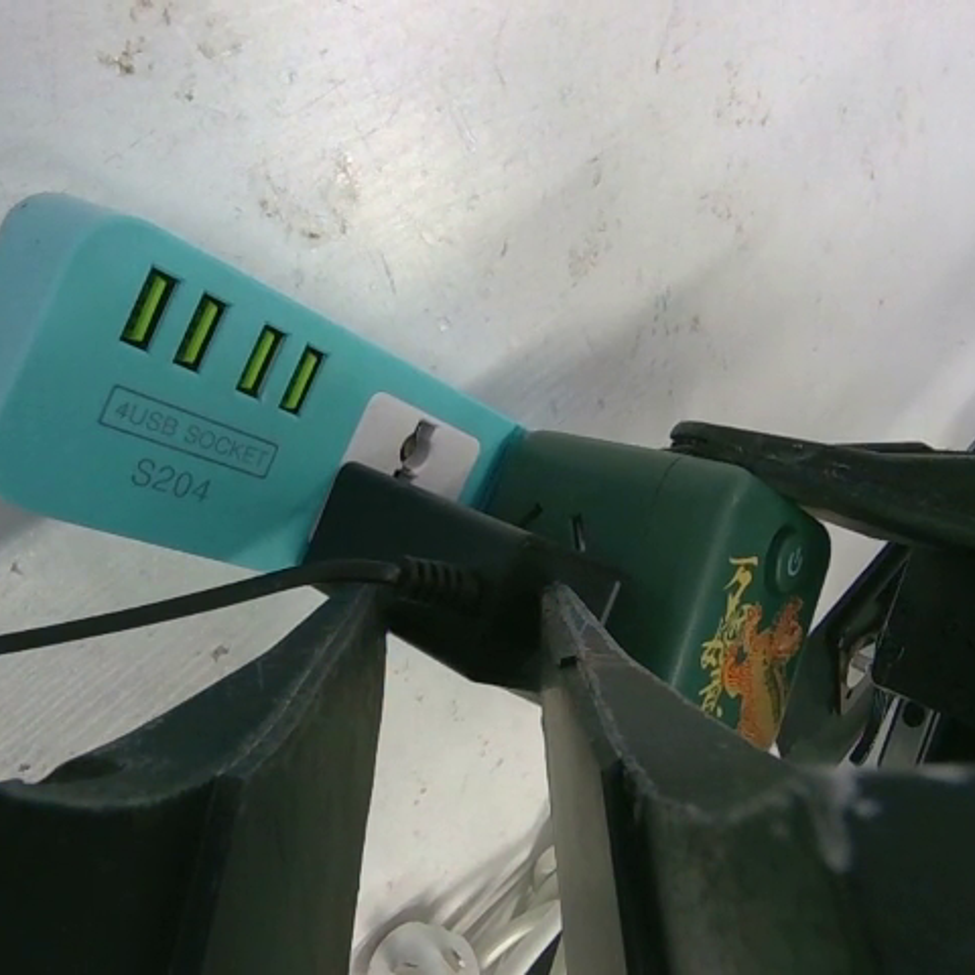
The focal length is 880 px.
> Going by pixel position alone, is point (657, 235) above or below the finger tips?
Above.
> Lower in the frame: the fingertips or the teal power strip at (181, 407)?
The fingertips.
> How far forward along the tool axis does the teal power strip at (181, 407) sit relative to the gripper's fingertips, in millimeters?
Roughly 21 millimeters.
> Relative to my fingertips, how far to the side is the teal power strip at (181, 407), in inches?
1.8 inches left.
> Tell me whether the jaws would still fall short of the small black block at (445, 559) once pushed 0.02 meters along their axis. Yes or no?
No.
